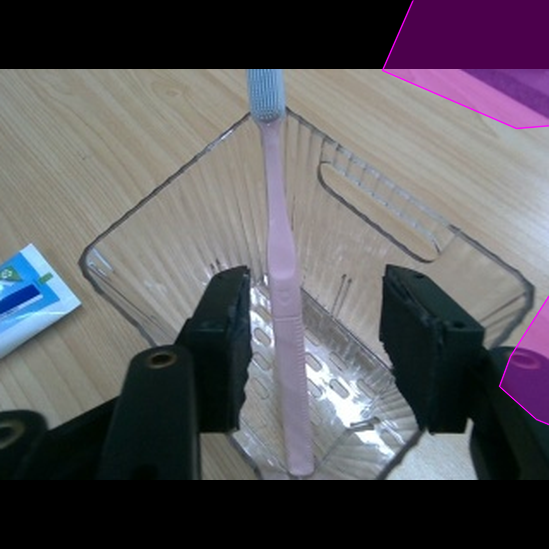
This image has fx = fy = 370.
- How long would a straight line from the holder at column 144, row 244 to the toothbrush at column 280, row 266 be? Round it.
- ~5 cm
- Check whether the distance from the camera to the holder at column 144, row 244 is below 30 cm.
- yes
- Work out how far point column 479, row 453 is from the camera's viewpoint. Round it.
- ~7 cm
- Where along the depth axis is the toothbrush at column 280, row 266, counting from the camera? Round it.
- ~14 cm
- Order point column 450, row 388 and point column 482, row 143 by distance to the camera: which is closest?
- point column 450, row 388
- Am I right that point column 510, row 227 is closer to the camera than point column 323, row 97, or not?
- yes
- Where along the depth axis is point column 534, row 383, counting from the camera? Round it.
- ~6 cm
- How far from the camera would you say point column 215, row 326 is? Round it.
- ~8 cm
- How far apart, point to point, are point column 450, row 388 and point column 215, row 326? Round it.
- ~5 cm
